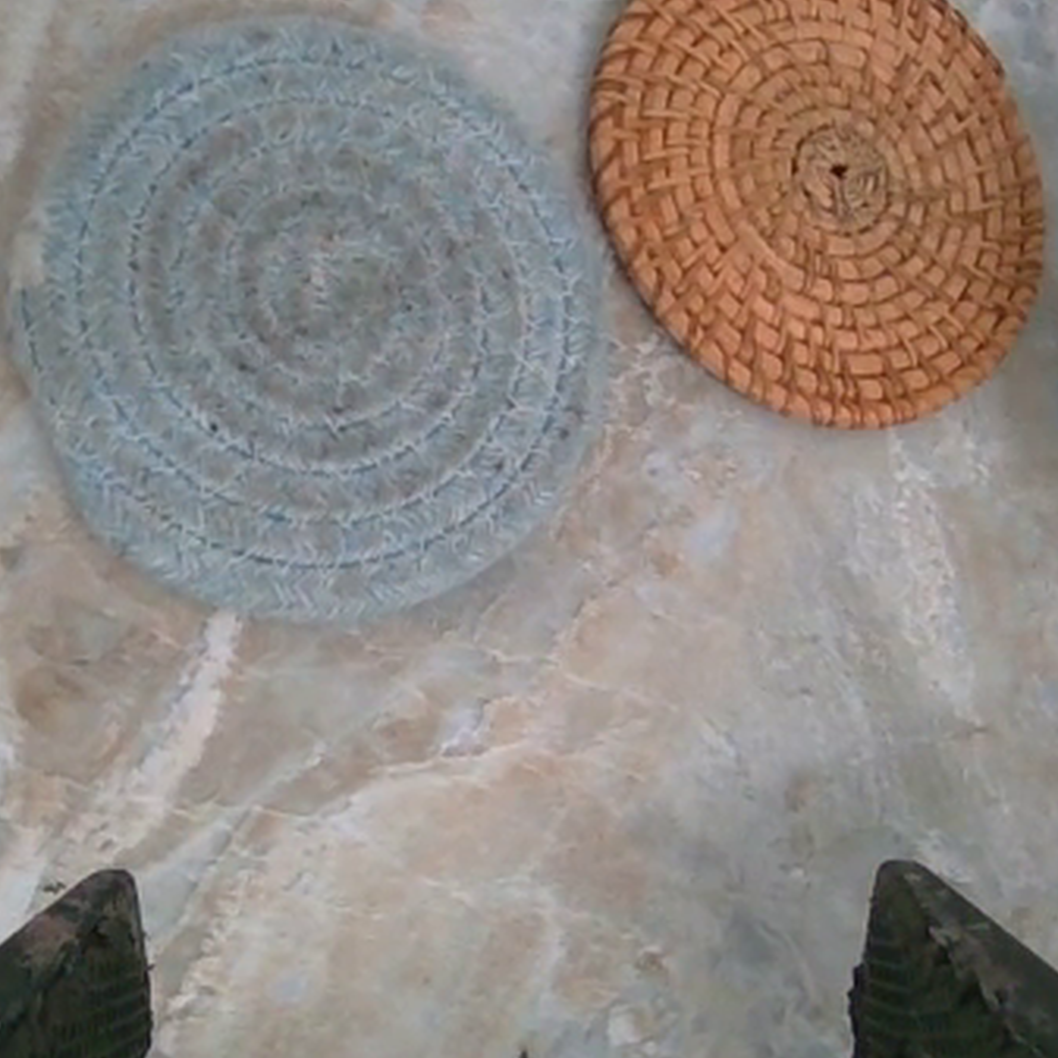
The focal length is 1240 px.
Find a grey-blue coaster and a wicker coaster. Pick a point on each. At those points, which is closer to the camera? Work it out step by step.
Grey-blue coaster: at (306, 309), depth ≈ 21.4 cm
Wicker coaster: at (808, 142), depth ≈ 25.3 cm
Comparison: 21.4 < 25.3
Closer: grey-blue coaster
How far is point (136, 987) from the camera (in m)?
0.093
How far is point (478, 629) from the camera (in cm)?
22.0
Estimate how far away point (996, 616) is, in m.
0.255
